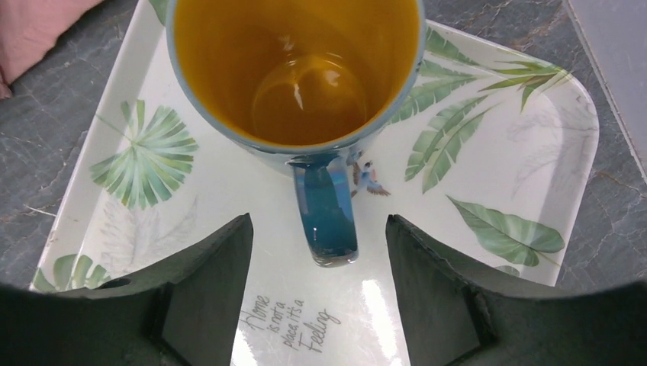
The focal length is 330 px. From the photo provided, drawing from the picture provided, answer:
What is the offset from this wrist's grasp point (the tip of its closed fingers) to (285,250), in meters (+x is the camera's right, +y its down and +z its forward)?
(-0.022, 0.027, 0.066)

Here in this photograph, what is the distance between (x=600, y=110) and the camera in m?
0.226

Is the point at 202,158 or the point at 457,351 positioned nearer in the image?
the point at 457,351

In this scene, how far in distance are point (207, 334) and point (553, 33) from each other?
0.278 m

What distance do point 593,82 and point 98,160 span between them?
338 millimetres

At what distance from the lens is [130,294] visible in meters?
0.060

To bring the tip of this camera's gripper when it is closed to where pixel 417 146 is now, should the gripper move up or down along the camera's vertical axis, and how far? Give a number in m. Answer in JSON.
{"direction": "up", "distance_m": 0.041}

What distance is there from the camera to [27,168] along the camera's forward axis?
8.85 inches

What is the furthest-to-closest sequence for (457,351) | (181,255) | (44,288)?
(44,288) → (181,255) → (457,351)

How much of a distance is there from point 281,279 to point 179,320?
14.4 centimetres

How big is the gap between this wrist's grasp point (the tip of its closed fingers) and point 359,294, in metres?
0.089

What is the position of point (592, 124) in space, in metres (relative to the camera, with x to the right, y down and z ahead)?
(0.171, -0.038, 0.207)

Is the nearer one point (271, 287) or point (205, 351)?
point (205, 351)

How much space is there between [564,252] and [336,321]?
149mm

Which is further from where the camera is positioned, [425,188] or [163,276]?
[425,188]

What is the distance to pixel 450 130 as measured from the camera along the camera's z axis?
0.719 feet

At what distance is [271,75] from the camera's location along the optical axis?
0.662ft

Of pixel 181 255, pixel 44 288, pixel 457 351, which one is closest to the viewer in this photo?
pixel 457 351

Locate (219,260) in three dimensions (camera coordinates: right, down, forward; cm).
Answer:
(-3.2, 2.4, 10.2)

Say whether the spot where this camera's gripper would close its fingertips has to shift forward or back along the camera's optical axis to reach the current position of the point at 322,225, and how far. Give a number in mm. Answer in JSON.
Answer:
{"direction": "back", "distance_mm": 26}

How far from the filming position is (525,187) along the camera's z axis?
219 millimetres

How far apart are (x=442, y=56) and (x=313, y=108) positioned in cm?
9.5

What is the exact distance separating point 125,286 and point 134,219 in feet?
0.552

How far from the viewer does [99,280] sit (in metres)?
0.216

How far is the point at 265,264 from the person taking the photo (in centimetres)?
21.5

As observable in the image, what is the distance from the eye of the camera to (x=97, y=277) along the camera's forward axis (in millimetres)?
216

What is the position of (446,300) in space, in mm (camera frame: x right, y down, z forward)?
(30, 28, 79)
